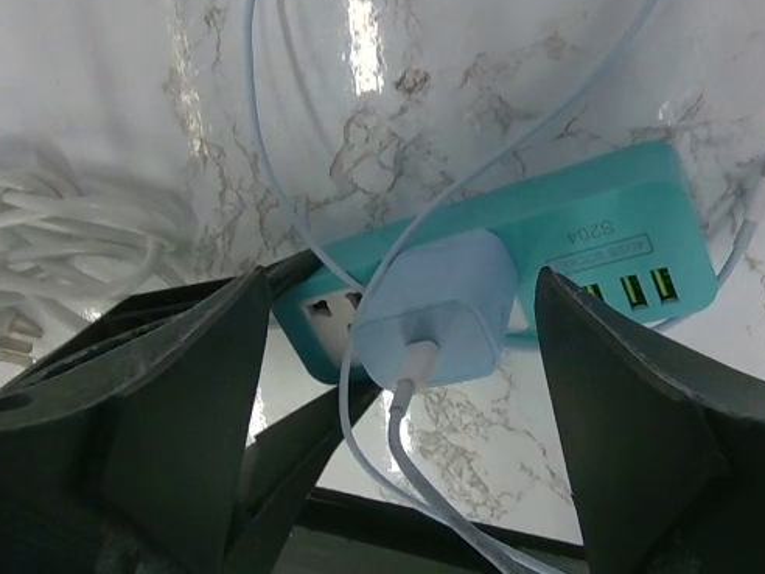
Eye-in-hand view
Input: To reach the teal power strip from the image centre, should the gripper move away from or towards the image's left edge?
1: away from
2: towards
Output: 1: away from
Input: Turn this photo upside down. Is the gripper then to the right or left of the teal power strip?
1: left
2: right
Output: 2: right
